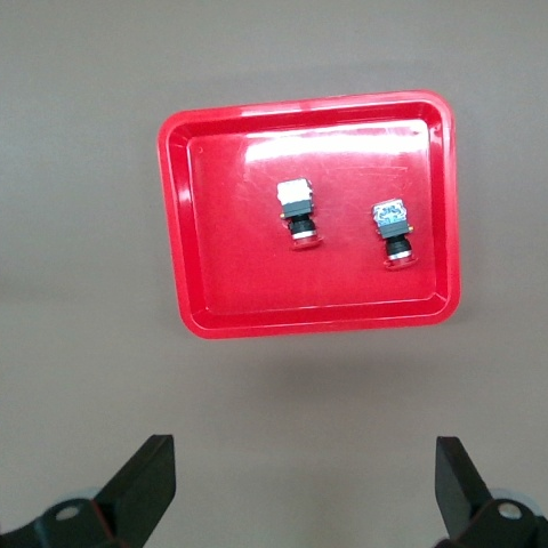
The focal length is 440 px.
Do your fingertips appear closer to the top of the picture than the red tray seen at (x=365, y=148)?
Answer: no
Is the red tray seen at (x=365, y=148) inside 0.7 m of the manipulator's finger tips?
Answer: yes
